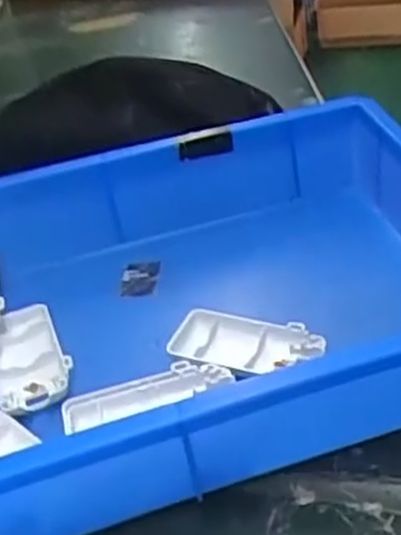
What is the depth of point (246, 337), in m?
0.466
